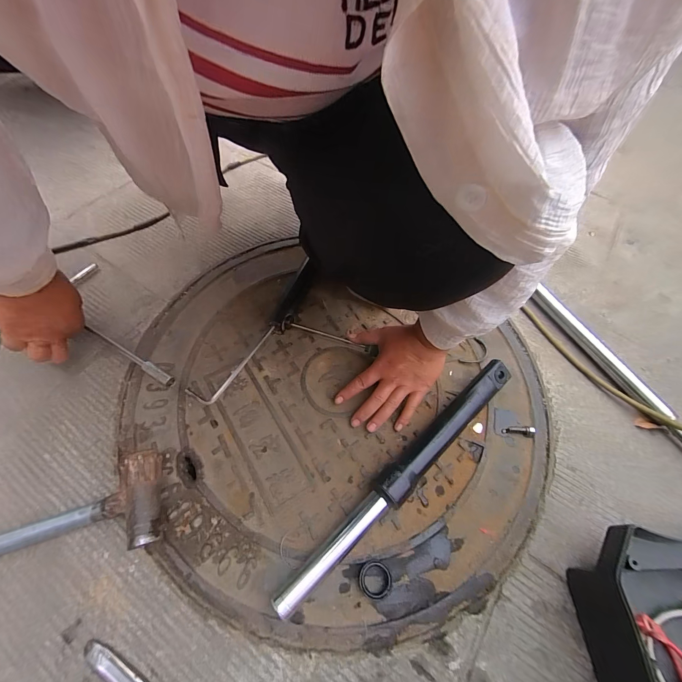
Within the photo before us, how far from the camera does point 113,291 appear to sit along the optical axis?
1.775 feet

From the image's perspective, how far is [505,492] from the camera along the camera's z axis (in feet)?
1.39

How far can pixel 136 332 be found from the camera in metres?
0.50

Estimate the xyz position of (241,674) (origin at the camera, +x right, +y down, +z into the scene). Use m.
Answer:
(-0.097, 0.327, 0.319)

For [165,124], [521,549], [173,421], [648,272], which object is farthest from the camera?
[648,272]

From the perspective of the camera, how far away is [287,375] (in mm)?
488

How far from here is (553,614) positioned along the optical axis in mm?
359

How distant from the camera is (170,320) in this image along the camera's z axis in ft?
1.70

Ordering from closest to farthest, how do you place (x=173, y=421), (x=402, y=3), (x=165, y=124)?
(x=402, y=3)
(x=165, y=124)
(x=173, y=421)

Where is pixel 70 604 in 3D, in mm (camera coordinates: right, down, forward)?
(-282, 275, 339)

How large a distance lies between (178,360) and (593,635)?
0.60 meters

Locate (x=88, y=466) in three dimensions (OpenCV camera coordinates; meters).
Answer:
(-0.313, 0.156, 0.403)

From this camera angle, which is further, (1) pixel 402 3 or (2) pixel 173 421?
(2) pixel 173 421

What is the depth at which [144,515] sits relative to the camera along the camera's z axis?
13.95 inches

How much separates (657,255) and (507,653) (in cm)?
75.5

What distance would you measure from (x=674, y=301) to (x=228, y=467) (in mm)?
791

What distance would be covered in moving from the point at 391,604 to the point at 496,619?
0.11 meters

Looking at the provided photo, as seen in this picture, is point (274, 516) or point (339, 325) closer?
point (274, 516)

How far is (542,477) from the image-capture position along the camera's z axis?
1.427ft

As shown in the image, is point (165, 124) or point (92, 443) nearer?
point (165, 124)

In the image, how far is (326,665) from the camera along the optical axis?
32.6cm

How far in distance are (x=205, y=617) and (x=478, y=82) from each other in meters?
0.48

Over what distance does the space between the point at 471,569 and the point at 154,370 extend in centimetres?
46.1
